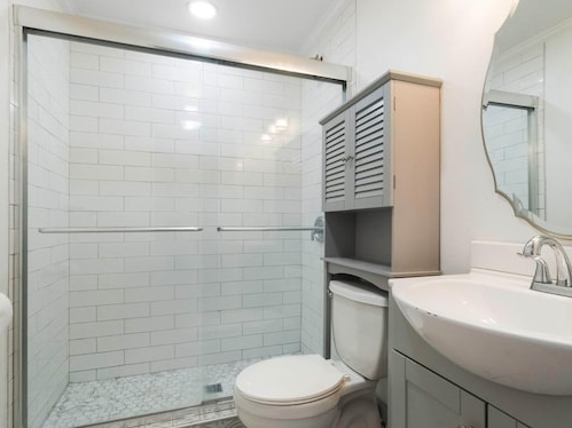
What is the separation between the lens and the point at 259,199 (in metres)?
2.44

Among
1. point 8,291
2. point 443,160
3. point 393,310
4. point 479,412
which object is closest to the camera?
point 479,412

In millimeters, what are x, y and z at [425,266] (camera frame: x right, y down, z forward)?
(537, 201, 1181)

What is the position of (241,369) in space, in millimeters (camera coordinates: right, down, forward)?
(-306, 1089, 2196)

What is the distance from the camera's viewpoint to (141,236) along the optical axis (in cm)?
226

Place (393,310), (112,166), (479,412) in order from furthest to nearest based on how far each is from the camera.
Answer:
(112,166) → (393,310) → (479,412)

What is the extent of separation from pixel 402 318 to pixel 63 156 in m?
2.20

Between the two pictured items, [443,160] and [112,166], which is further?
[112,166]

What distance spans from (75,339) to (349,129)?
216 cm

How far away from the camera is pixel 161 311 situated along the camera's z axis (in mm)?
2275

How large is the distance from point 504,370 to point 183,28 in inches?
103

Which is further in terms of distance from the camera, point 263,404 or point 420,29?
point 420,29

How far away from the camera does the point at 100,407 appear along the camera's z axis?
1778mm

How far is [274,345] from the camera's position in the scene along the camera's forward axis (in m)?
2.37

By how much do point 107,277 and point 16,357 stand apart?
2.51 feet

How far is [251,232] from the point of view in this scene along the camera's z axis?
2.38 metres

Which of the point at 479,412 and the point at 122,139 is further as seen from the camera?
the point at 122,139

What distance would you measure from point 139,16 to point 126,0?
158 mm

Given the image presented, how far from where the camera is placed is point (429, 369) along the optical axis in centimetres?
81

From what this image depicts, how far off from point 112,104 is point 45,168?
69 centimetres

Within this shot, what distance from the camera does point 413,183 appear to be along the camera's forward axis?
1179 millimetres

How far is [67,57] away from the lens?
211 centimetres

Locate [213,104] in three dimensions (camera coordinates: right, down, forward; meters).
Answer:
(-0.52, -0.80, 2.38)
